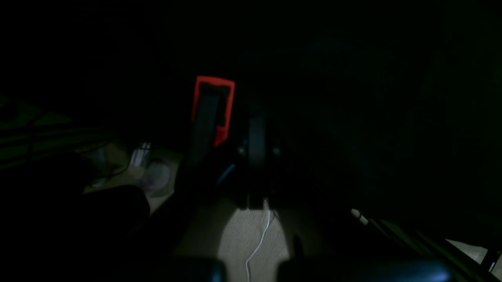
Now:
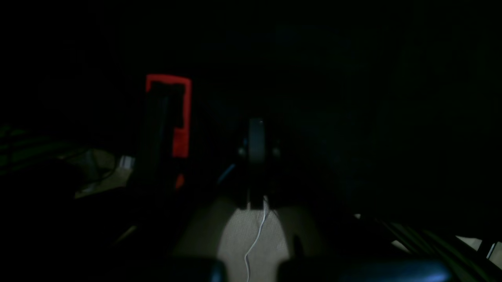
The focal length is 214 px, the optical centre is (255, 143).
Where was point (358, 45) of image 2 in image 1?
[389, 61]
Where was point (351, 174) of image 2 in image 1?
[376, 180]
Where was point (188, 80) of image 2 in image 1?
[233, 83]
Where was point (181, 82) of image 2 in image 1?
[227, 84]
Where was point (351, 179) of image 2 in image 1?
[375, 184]
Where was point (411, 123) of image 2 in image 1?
[434, 135]
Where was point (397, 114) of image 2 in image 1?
[422, 126]
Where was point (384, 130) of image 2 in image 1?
[409, 140]
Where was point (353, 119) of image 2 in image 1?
[380, 128]
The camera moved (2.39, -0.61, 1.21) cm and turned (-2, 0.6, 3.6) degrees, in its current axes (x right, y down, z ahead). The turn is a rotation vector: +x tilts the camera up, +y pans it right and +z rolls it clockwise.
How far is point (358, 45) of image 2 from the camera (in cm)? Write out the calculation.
Match in image 1: (389, 61)
Lens distortion: small
Without the rotation = (389, 61) rotated by (2, -0.6, -3.6) degrees = (382, 45)
Shift in x = 382 - 358 = 24 px
Pixels from centre = 382 - 255 = 127 px
Depth = (focal length × move right - pixels from centre × move ahead) / shift = (214 × 2.39 - 127 × 1.21) / 24 = (511.46 - 153.67) / 24 = 357.79 / 24 = 14.9 cm
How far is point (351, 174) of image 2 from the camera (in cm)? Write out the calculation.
Match in image 1: (376, 180)
Lens distortion: small
Without the rotation = (376, 180) rotated by (2, -0.6, -3.6) degrees = (374, 165)
Shift in x = 374 - 351 = 23 px
Pixels from centre = 374 - 255 = 119 px
Depth = (focal length × move right - pixels from centre × move ahead) / shift = (214 × 2.39 - 119 × 1.21) / 23 = (511.46 - 143.99) / 23 = 367.47 / 23 = 16.0 cm
